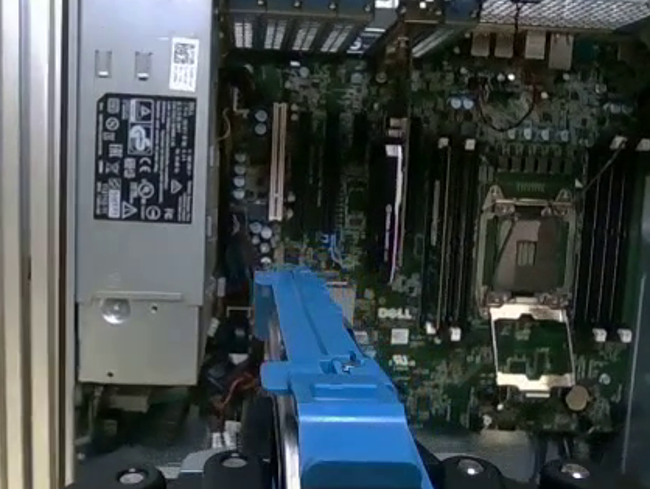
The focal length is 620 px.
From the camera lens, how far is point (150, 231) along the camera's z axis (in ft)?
1.023

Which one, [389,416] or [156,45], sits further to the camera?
[156,45]

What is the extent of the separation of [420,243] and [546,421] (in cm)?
18.1

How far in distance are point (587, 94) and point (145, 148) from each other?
0.349m

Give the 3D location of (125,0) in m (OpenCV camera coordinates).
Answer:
(-0.100, -0.121, 0.297)

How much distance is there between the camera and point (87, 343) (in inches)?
12.37

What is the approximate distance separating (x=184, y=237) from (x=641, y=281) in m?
0.374

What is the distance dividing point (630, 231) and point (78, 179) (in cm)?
41.6

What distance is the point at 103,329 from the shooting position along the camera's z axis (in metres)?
0.314

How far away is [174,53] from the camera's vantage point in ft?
0.998

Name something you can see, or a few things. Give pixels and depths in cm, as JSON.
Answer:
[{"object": "disk", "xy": [339, 432], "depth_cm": 11.2}]

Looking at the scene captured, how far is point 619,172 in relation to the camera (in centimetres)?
49.7

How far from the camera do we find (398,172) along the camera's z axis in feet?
1.322

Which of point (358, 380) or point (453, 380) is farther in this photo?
point (453, 380)

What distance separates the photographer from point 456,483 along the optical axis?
113mm

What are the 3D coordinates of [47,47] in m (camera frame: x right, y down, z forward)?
(-0.215, -0.152, 0.455)

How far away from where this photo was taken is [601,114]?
492 millimetres
